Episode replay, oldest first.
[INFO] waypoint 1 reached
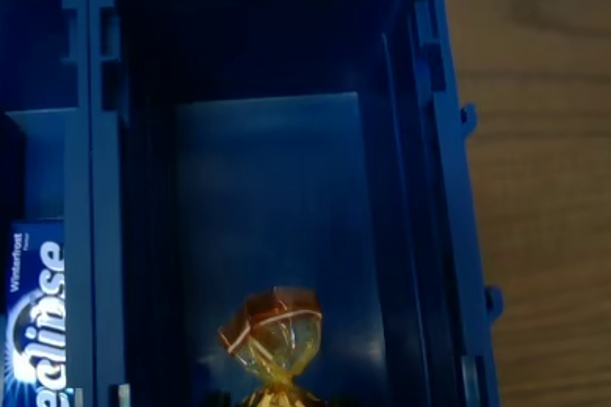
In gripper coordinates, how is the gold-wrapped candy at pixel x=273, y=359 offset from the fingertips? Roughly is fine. In gripper coordinates, the offset from the fingertips to the gold-wrapped candy at pixel x=273, y=359 is 0 cm left, 1 cm up and 0 cm back.
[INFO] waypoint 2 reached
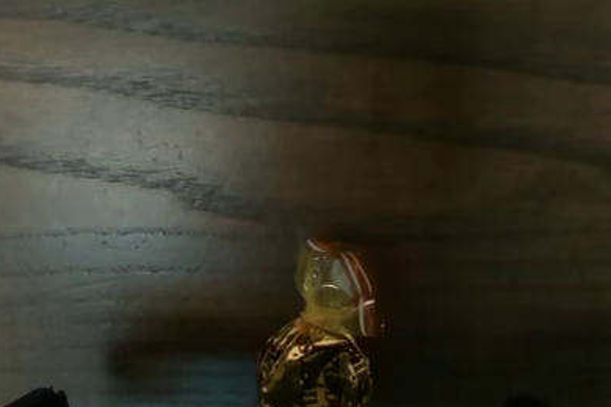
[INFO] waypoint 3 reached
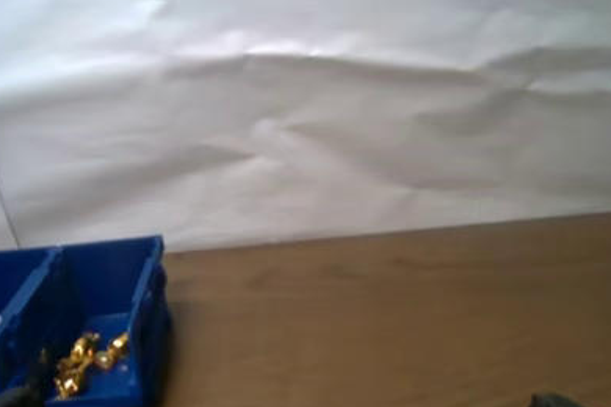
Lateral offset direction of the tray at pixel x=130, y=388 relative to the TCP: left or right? Relative to my fingers, the tray at pixel x=130, y=388 is on my left.
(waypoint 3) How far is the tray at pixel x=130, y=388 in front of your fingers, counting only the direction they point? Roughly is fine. Along where the gripper points, the separation between its tips and the tray at pixel x=130, y=388 is 19 cm.
